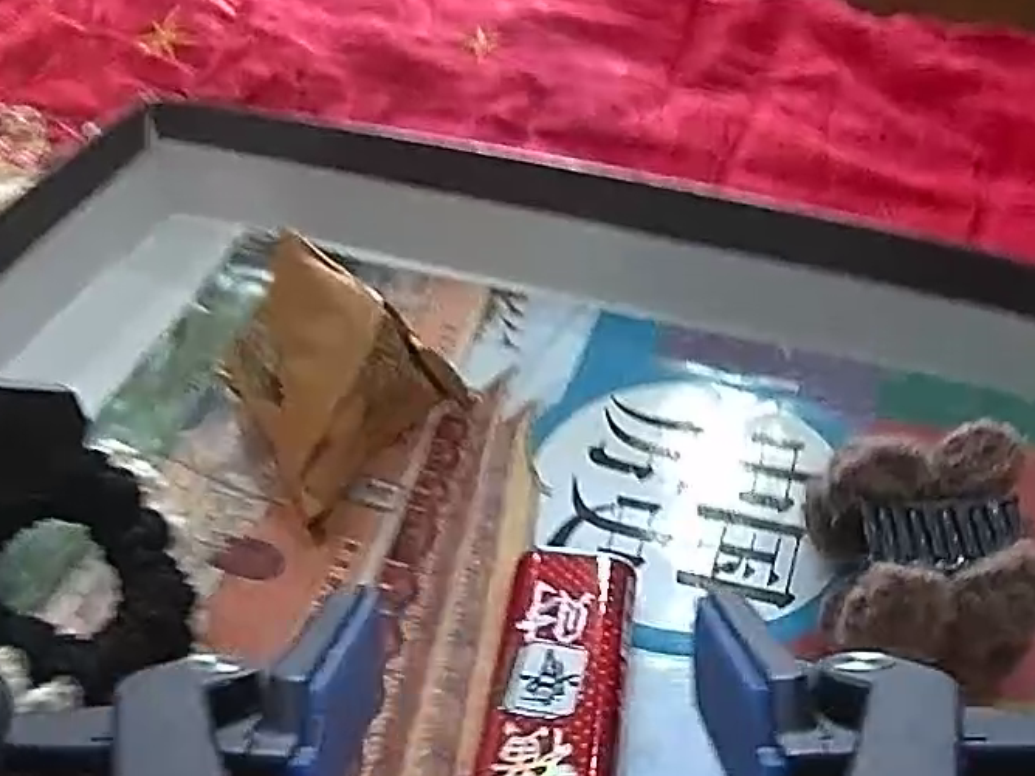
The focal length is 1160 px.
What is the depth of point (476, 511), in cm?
24.5
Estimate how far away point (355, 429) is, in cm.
23.6
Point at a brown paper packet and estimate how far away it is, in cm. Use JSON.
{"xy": [332, 380], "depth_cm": 23.1}
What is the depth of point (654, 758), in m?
0.198
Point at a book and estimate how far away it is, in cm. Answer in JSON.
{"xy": [440, 473], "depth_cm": 25.4}
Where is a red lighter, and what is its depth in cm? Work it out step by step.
Pixel: (549, 721)
Edges: (484, 730), (615, 755)
Apparent span = √((615 − 484)² + (755 − 730)²) = 133 px
Physical span ≈ 2.3 cm
Depth = focal length × physical span ÷ apparent span = 1160 × 2.3 ÷ 133 = 20.1 cm
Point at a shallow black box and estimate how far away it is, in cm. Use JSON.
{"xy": [699, 209], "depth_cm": 28.7}
